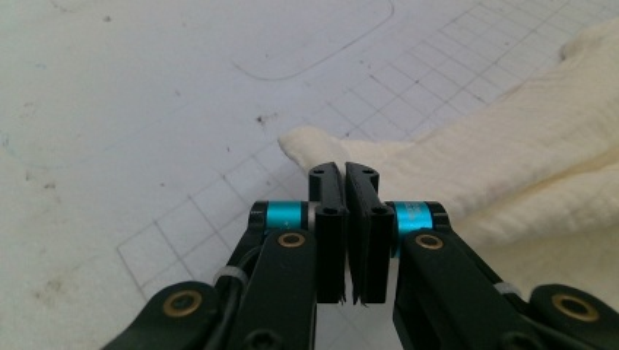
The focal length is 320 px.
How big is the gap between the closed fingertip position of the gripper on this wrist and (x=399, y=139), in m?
0.088

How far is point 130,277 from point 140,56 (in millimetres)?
152

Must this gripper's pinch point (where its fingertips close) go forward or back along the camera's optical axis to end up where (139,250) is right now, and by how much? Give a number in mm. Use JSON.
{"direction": "forward", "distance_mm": 32}

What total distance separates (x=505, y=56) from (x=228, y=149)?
0.208 m

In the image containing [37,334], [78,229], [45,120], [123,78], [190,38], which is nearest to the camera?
[37,334]

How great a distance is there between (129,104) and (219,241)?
10.9cm

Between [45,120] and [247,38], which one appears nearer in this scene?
[45,120]

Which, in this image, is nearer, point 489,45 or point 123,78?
point 123,78

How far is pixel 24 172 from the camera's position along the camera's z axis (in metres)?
0.165

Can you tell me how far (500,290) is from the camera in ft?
0.197

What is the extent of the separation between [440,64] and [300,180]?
135mm

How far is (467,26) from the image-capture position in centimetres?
24.5

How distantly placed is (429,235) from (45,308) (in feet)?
0.511

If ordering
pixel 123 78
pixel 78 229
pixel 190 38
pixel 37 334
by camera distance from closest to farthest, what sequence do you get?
pixel 37 334
pixel 78 229
pixel 123 78
pixel 190 38

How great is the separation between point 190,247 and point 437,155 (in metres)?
0.138

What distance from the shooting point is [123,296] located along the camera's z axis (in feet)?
0.444

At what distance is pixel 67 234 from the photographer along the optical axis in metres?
0.149

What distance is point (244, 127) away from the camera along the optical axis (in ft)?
0.608

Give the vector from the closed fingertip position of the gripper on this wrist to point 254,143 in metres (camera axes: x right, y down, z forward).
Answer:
(-0.041, -0.025, 0.066)

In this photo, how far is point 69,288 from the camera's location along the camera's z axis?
13.6 centimetres

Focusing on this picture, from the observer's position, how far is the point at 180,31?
9.06 inches

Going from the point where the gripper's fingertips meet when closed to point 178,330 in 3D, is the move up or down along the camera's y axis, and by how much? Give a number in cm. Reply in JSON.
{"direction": "down", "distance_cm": 1.8}

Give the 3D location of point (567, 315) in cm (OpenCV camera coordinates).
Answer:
(4.4, 2.4, 5.4)

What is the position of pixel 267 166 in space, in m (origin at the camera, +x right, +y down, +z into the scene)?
(-0.023, -0.004, 0.172)

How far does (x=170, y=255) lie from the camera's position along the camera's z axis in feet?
0.475

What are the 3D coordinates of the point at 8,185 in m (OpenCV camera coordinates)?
(-0.154, 0.006, 0.161)

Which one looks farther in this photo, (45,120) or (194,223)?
(45,120)
